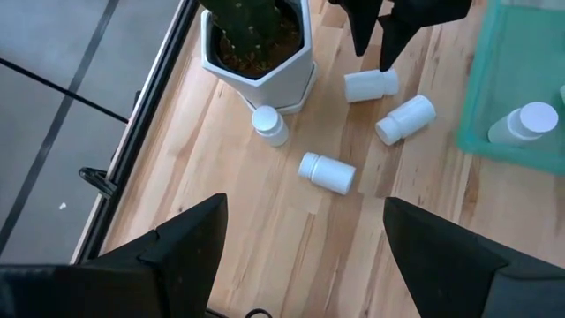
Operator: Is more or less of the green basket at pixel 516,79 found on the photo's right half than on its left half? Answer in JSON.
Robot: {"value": "more"}
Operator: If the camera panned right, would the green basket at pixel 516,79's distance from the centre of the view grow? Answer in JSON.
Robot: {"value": "no"}
